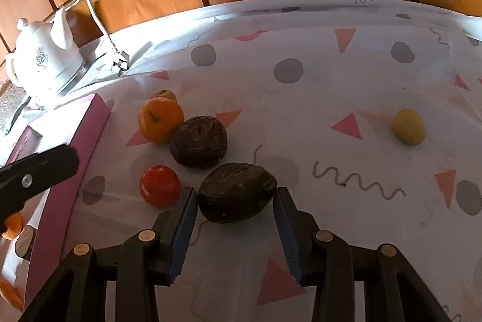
Could you say which is larger in real life, the dark wrinkled fruit at [236, 191] or the yellow fruit at [407, 126]? Answer in JSON.
=> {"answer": "dark wrinkled fruit"}
For a robot that picked up the yellow fruit at [407, 126], which way would it carry it to reach the dark wrinkled fruit at [236, 191], left or right in the frame? Answer in JSON.
=> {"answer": "left"}
The dark wrinkled fruit at [236, 191] is the target. Which way does the red tomato at [159, 181] have to move in the image to reach it, right or left? Answer in JSON.
=> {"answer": "right"}
To put the red tomato at [159, 181] at the yellow fruit at [407, 126], which way in the frame must it move? Answer with up or down. Answer in JSON.
=> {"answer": "up"}
